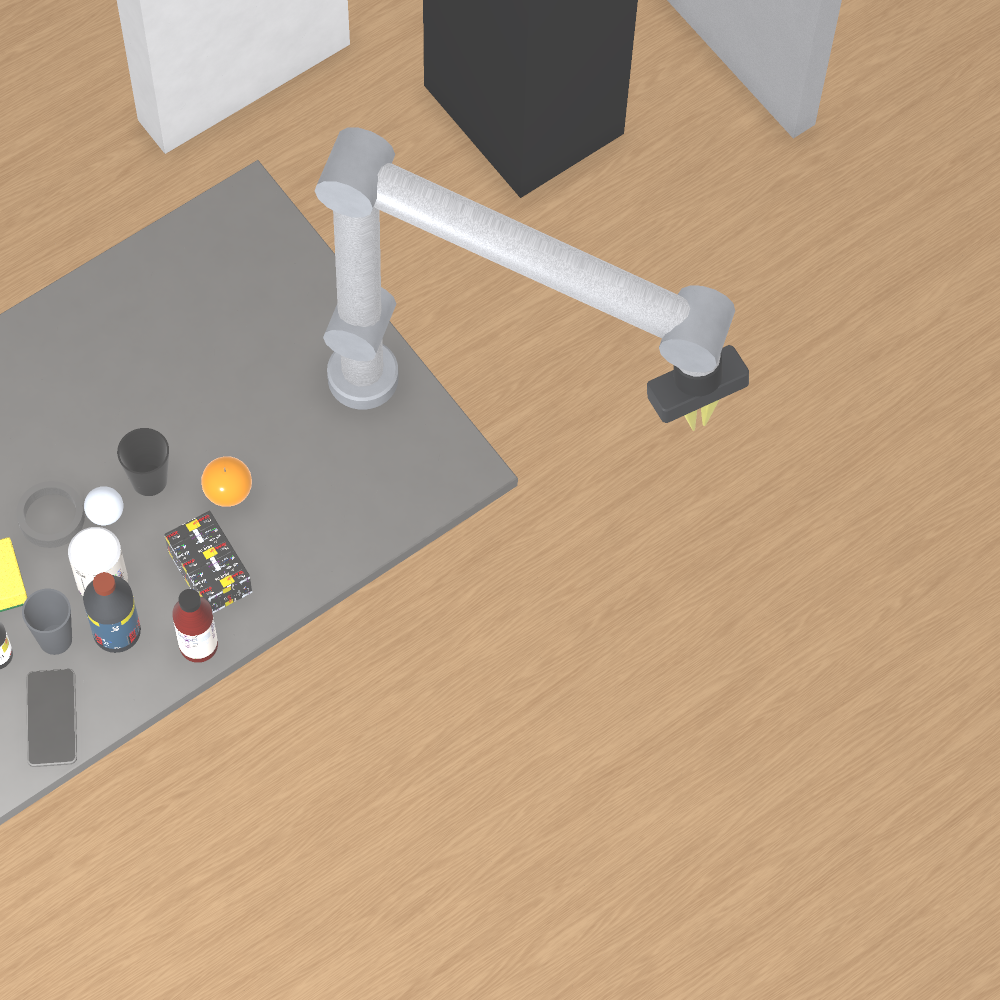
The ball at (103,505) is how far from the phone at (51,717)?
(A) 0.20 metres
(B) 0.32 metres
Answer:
B
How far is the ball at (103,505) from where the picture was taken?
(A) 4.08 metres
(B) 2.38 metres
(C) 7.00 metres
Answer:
A
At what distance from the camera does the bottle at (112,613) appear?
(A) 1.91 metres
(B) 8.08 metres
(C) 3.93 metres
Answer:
C
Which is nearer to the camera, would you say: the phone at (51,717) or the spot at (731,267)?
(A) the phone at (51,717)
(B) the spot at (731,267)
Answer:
A
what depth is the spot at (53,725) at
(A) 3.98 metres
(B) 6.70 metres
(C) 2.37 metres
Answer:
A
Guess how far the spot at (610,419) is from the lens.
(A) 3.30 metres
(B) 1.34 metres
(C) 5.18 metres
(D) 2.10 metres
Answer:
C
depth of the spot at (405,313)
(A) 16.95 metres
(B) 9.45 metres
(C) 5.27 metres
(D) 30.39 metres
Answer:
C
